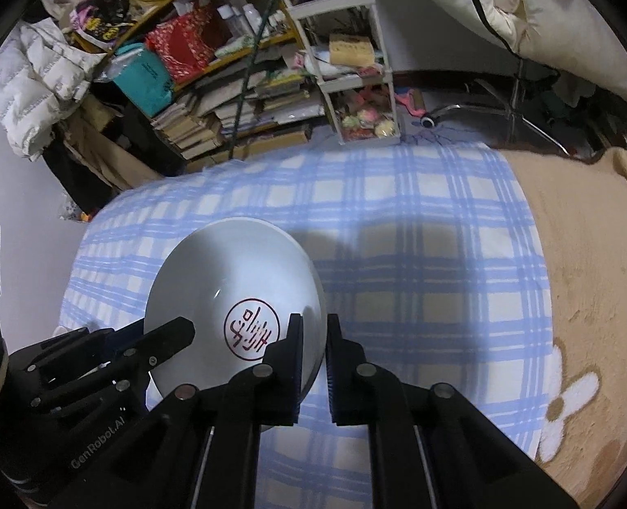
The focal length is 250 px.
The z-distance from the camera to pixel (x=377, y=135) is 73.9cm.
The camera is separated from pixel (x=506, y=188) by 18.2cm.
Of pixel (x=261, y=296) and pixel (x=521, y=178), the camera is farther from pixel (x=521, y=178).
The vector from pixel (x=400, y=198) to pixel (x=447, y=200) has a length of 4.3cm.
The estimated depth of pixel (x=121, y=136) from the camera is 77.8cm.
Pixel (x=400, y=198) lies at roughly 20.9cm from the camera.
